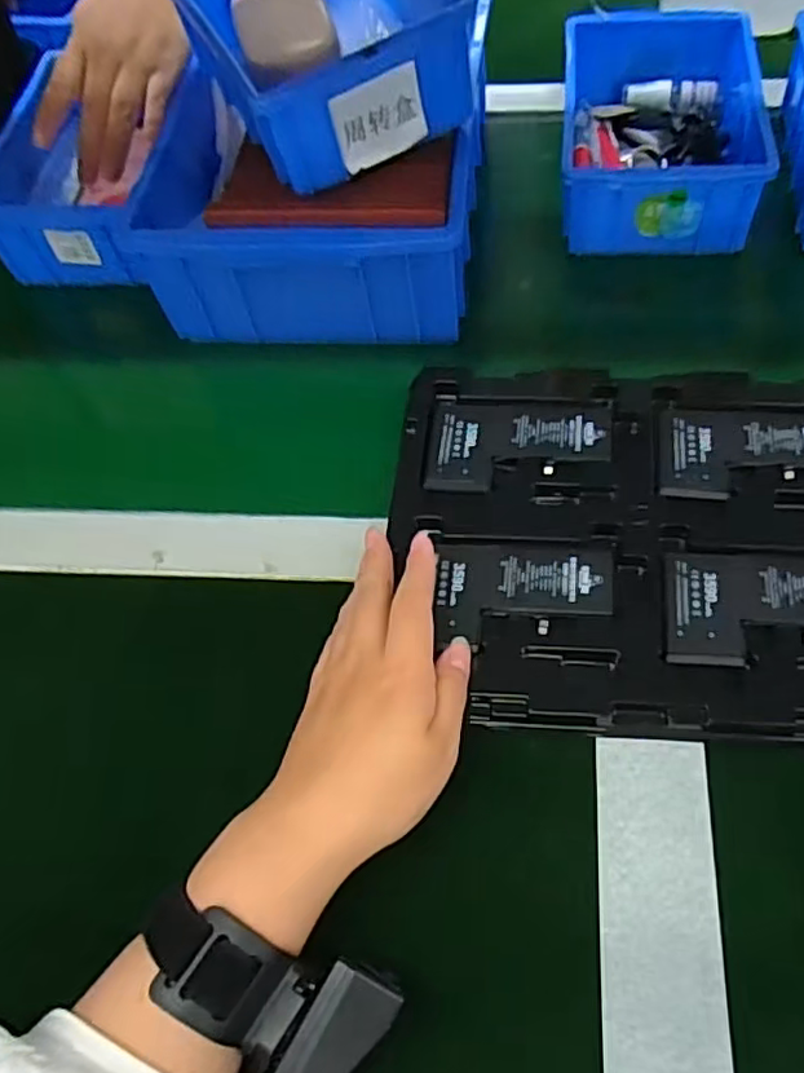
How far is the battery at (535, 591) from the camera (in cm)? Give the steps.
Edge pixels: (435, 597), (613, 597)
Actual span: about 9.0 cm
Apparent span = 613 - 435 = 178 px
Focal length: about 740 px
Depth = focal length * actual span / apparent span = 740 * 9.0 / 178 = 37.4 cm
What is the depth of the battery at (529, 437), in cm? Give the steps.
Edge pixels: (427, 446), (611, 446)
Actual span: about 10.3 cm
Apparent span = 611 - 427 = 184 px
Depth = focal length * actual span / apparent span = 740 * 10.3 / 184 = 41.4 cm
